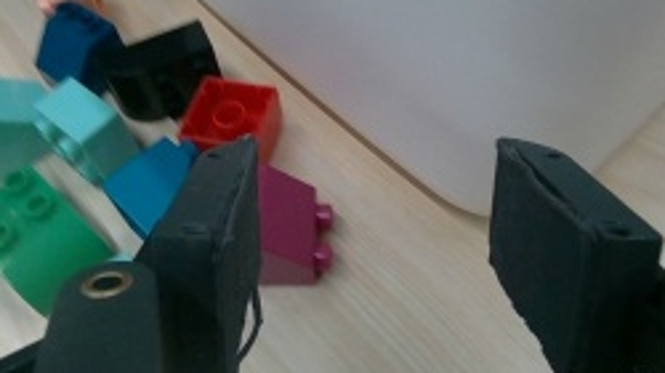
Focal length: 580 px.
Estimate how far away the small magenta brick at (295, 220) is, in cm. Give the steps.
Physical size ≈ 3.6 cm
Opposite edges: (295, 179), (295, 283)
Size in the image = 283 − 179 = 104 px
Depth = focal length × physical size ÷ size in the image = 580 × 3.6 ÷ 104 = 20.1 cm
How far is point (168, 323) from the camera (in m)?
0.07
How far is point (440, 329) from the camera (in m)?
0.19
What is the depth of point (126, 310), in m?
0.06
